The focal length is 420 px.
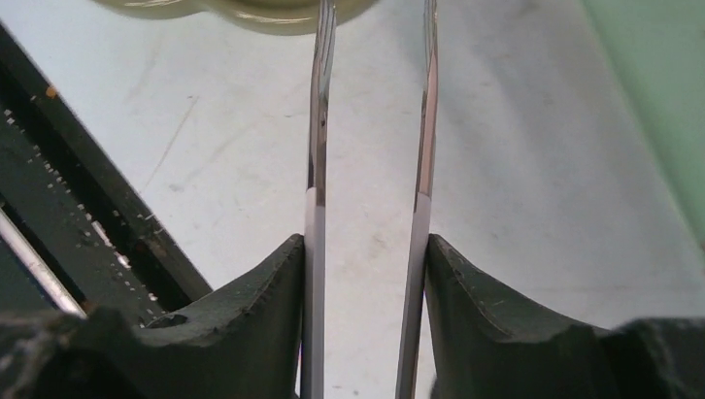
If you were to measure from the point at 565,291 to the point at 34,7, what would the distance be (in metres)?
0.389

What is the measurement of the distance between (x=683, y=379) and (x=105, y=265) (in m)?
0.320

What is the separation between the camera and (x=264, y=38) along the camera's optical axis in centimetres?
26.2

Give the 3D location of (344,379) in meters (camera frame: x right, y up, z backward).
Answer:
(-0.005, -0.119, -0.279)

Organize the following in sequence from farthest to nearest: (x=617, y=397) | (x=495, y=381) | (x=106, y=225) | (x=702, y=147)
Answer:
(x=106, y=225) → (x=702, y=147) → (x=495, y=381) → (x=617, y=397)

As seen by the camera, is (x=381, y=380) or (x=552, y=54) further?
(x=381, y=380)

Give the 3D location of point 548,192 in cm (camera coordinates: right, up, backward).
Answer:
(12.1, 0.4, -25.3)

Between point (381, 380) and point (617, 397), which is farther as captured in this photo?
point (381, 380)

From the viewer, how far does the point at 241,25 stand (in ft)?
0.841

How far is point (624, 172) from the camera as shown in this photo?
0.247 m

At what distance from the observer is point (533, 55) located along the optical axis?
0.246m

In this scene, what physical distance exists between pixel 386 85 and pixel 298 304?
0.169 metres

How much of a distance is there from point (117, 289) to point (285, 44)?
19.8 cm

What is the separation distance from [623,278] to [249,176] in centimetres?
24.5

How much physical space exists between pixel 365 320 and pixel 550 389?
23.0cm

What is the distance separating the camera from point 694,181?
0.787 feet

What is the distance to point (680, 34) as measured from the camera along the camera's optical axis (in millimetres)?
232

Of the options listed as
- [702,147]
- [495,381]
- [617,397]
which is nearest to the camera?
[617,397]

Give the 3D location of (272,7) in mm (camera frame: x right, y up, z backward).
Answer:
(-48, 116, -251)

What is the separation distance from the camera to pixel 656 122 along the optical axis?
239mm

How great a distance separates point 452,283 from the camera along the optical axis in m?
0.099

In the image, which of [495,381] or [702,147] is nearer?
[495,381]

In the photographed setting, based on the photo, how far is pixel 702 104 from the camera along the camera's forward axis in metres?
0.235
